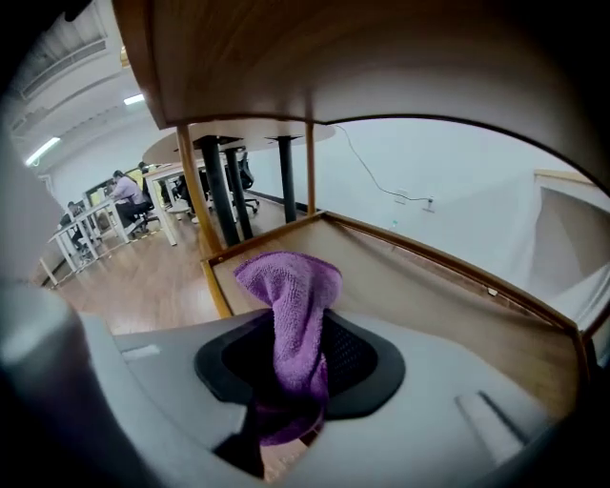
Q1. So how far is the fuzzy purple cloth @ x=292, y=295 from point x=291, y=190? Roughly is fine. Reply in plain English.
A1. They're about 833 millimetres apart.

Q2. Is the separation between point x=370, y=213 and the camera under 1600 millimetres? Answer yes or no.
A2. Yes

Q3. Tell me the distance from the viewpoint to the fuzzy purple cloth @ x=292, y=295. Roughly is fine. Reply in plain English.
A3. The depth is 86 millimetres.

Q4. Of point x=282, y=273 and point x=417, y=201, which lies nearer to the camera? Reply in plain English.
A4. Point x=282, y=273 is closer.

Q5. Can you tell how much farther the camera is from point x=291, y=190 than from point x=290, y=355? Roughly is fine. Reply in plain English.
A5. Something like 758 millimetres.

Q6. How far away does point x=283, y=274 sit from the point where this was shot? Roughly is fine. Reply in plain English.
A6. Approximately 88 millimetres.

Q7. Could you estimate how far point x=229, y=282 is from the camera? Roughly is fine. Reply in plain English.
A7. 182 millimetres or so.

